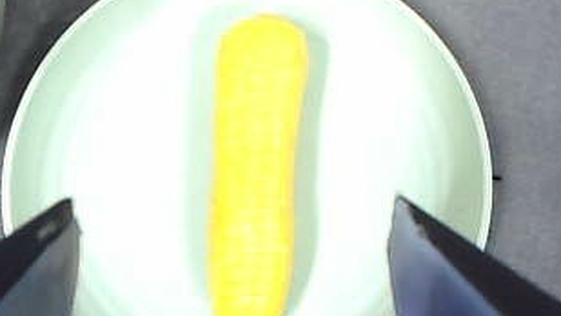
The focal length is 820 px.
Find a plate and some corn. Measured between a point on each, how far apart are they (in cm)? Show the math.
Plate: pixel (115, 117), depth ~ 36.7 cm
Corn: pixel (264, 46), depth ~ 33.6 cm
Gap across the image ~ 7.3 cm
Depth gap = 36.7 - 33.6 = 3.1 cm
Total distance = sqrt(gap across the image**2 + depth gap**2) = sqrt(7.3**2 + 3.1**2) = 7.9 cm
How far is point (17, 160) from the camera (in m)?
0.343
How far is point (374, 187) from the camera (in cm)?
34.7
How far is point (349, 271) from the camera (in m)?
0.337
